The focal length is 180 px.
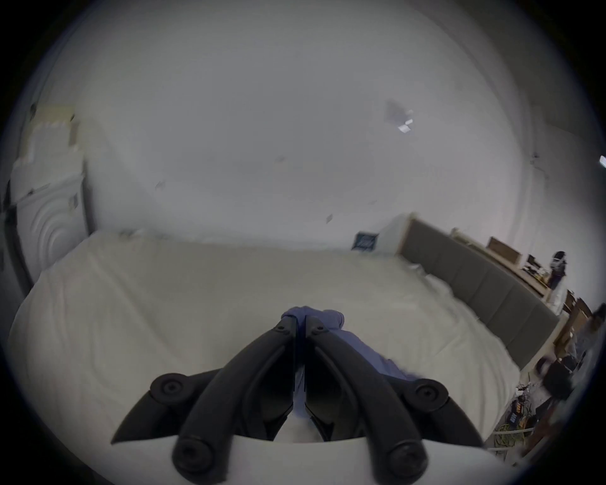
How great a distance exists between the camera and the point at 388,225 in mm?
1169

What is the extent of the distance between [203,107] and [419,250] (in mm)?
1453

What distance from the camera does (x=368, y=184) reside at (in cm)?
100.3

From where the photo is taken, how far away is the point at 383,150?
36.64 inches

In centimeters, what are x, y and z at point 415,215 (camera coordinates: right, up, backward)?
(77.0, 19.0, -107.2)

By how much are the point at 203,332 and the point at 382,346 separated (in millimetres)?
482

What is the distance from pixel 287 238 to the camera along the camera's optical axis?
3.348ft

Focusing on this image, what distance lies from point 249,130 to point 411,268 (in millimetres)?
1130

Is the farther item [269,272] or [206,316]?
[269,272]

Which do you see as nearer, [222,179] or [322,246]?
[222,179]

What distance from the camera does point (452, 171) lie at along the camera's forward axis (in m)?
1.126

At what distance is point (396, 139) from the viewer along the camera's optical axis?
91.7 cm

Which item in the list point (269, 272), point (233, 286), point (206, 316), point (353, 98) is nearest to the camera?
point (206, 316)

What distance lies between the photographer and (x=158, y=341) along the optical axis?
28.5cm

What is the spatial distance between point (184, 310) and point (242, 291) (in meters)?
0.194

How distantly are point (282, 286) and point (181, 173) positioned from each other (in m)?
0.748

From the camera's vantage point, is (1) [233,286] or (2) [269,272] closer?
(1) [233,286]

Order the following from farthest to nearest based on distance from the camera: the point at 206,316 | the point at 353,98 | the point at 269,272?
the point at 353,98
the point at 269,272
the point at 206,316

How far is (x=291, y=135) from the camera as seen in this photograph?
0.792 meters

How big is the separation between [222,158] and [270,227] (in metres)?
0.444

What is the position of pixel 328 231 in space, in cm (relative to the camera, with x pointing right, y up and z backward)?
(15.2, 6.9, -106.8)

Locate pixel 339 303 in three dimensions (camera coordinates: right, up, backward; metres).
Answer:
(0.122, -0.205, -0.576)

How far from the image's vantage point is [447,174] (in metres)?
1.125
